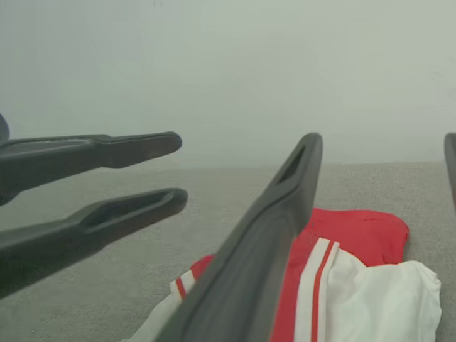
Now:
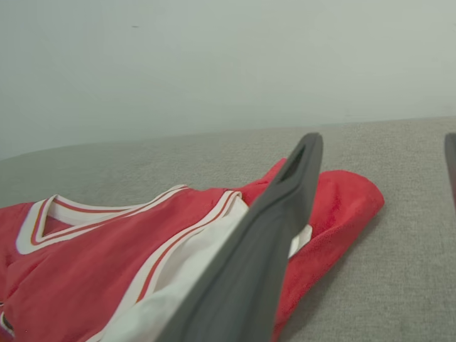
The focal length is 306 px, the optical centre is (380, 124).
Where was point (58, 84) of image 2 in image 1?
[40, 108]
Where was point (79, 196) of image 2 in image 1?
hidden
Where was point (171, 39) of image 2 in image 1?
[161, 72]
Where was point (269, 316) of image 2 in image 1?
on the gripper
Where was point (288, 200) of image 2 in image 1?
on the gripper
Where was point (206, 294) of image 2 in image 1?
on the gripper
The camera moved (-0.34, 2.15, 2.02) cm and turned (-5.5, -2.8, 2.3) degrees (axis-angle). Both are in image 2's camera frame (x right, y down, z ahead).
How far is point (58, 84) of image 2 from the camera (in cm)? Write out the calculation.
Match in image 1: (40, 108)
Lens distortion: too large to triangulate
Depth ≈ 65.2 cm
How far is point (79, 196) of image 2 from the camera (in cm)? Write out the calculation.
Match in image 1: hidden, so can't triangulate
Depth ≈ 34.5 cm
